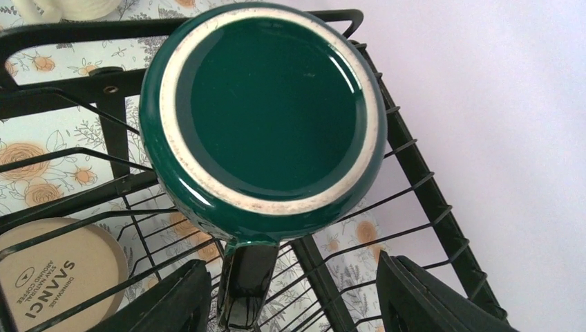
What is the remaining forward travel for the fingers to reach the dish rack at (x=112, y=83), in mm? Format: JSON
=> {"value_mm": 46}
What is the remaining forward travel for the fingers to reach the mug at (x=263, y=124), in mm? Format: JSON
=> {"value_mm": 17}
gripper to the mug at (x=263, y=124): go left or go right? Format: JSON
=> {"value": "left"}
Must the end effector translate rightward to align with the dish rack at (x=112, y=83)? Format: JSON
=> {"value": false}
